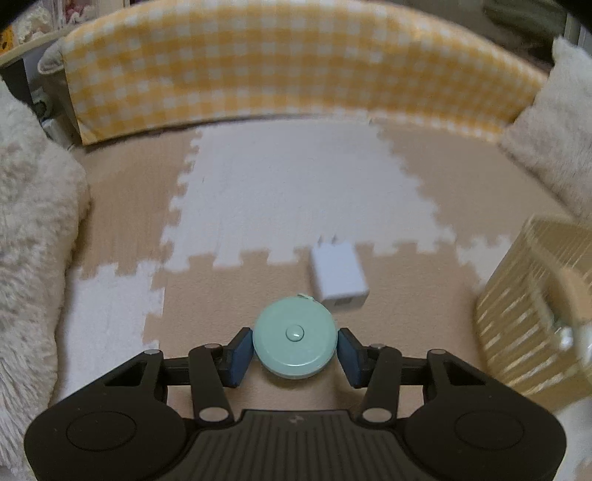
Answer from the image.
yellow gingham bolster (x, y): (289, 70)
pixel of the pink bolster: not found
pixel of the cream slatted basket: (525, 326)
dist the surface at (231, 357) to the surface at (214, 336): 0.088 meters
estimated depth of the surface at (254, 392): 0.167 meters
